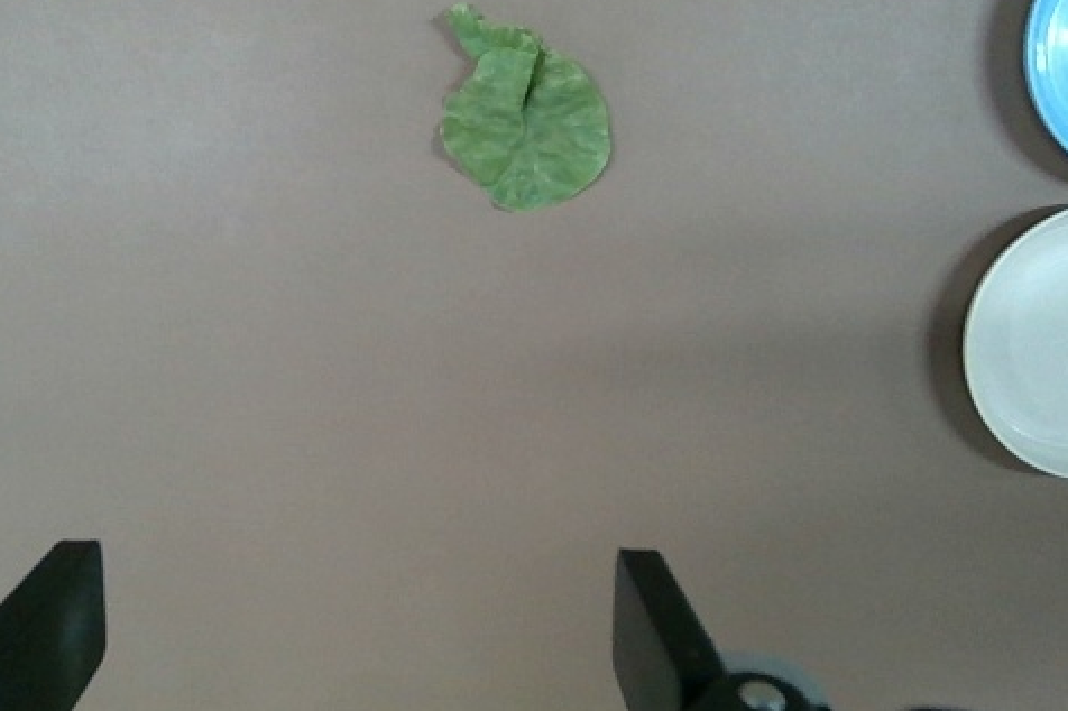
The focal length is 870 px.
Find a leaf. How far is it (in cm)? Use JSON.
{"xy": [526, 124], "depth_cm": 59.9}
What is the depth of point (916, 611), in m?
0.646
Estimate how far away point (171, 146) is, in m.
0.615
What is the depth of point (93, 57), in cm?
60.8
